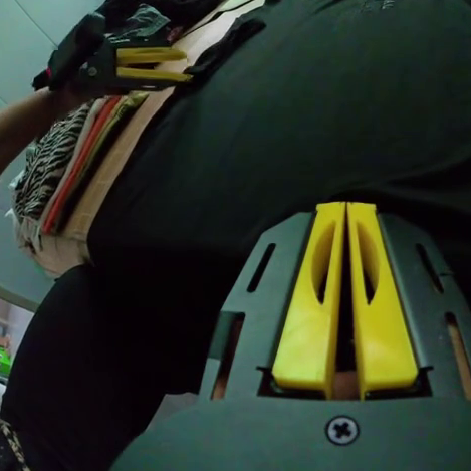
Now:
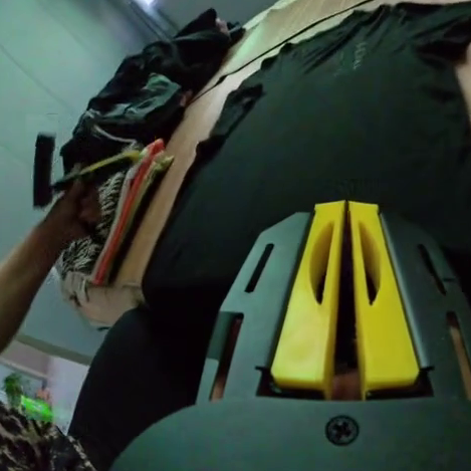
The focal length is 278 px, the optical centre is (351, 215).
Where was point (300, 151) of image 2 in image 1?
[306, 86]
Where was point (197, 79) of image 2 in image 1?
[189, 15]
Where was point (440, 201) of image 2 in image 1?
out of view
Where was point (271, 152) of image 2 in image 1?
[266, 86]
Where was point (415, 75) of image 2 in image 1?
[465, 22]
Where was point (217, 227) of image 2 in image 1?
[181, 174]
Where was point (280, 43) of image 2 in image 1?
out of view
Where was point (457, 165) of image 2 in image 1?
out of view
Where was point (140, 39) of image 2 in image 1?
out of view
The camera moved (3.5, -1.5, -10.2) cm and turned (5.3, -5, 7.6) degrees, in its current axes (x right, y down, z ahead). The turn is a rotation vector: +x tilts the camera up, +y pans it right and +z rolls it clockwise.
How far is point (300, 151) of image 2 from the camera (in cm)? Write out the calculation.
Match in image 1: (306, 86)
Lens distortion: too large to triangulate
Estimated depth ≈ 41.7 cm
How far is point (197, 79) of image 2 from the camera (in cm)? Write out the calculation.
Match in image 1: (189, 15)
Lens distortion: too large to triangulate
Estimated depth ≈ 106.8 cm
